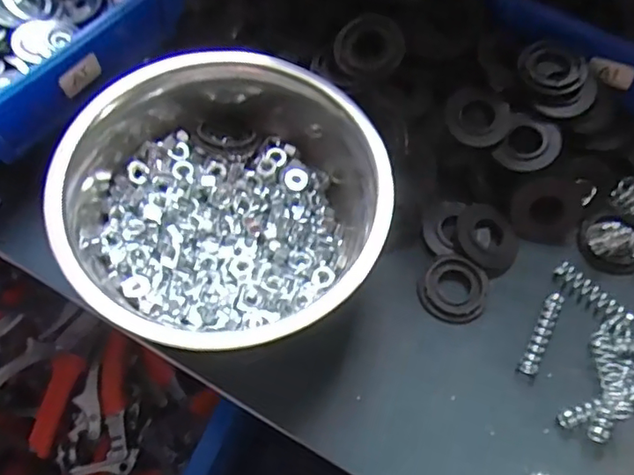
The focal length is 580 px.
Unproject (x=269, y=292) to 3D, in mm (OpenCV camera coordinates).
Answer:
(-27, 32, 333)

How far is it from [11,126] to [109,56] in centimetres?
7.5

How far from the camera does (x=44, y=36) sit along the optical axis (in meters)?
0.40

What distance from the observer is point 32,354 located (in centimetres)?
67.7

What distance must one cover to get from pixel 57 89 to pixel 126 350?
0.45 metres

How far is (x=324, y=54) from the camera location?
0.36 meters

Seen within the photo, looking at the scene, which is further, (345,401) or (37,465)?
(37,465)

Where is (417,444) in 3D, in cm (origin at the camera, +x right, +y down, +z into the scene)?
(5.7, 11.8, 33.1)

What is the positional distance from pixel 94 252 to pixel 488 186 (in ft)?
0.84

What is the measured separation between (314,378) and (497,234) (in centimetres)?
15.3

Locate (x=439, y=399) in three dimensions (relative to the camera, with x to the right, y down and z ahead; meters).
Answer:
(0.072, 0.095, 0.339)

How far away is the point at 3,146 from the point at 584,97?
364mm

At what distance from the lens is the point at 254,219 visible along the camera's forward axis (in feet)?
1.17

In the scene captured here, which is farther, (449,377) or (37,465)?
(37,465)

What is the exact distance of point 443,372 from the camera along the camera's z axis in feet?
1.14

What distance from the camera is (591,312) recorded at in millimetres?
365

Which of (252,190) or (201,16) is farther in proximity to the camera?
(201,16)

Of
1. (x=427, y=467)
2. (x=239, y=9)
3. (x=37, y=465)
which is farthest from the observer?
(x=37, y=465)

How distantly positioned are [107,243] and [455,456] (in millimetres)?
231

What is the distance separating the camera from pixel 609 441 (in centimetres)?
33.2

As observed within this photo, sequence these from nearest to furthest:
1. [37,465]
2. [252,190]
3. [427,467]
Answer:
[427,467] < [252,190] < [37,465]

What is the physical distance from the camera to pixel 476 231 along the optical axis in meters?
0.39

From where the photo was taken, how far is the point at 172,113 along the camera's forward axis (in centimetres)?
37.6
